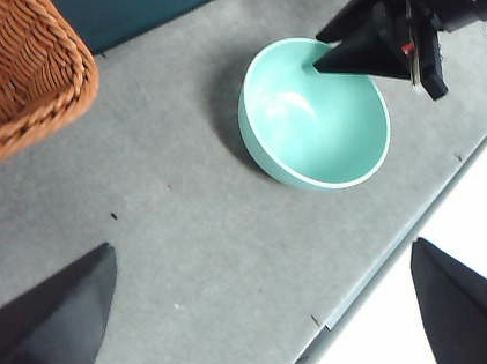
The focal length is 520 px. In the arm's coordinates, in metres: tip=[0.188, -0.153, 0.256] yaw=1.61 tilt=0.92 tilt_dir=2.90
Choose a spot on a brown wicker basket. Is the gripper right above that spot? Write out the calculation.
Brown wicker basket: pixel (10, 73)
Spot straight below the gripper: (134, 361)
Error right in the image ≈ -0.103 m
Error up in the image ≈ 0.167 m
Image right, in the arm's axes = (cos(yaw), sin(yaw)) = (cos(1.61), sin(1.61)) = (-0.039, 0.999)
Image up, in the arm's axes = (-sin(yaw), cos(yaw)) = (-0.999, -0.039)
Move = error right * image right + error up * image up = -0.103 * (-0.039, 0.999) + 0.167 * (-0.999, -0.039) = (-0.163, -0.109) m
Goal = tip + move = (0.188, -0.153) + (-0.163, -0.109) = (0.025, -0.262) m
Distance to move = sqrt((-0.163)^2 + (-0.109)^2) = 0.196 m
Lined up (within 0.02 m)? 0.196 >= 0.02, so no
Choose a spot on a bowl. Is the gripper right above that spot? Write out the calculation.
Bowl: pixel (315, 128)
Spot straight below the gripper: (134, 361)
Error right in the image ≈ 0.127 m
Error up in the image ≈ 0.181 m
Image right, in the arm's axes = (cos(yaw), sin(yaw)) = (cos(1.61), sin(1.61)) = (-0.039, 0.999)
Image up, in the arm's axes = (-sin(yaw), cos(yaw)) = (-0.999, -0.039)
Move = error right * image right + error up * image up = 0.127 * (-0.039, 0.999) + 0.181 * (-0.999, -0.039) = (-0.186, 0.120) m
Goal = tip + move = (0.188, -0.153) + (-0.186, 0.120) = (0.002, -0.033) m
Distance to move = sqrt((-0.186)^2 + 0.120^2) = 0.221 m
Lined up (within 0.02 m)? 0.221 >= 0.02, so no
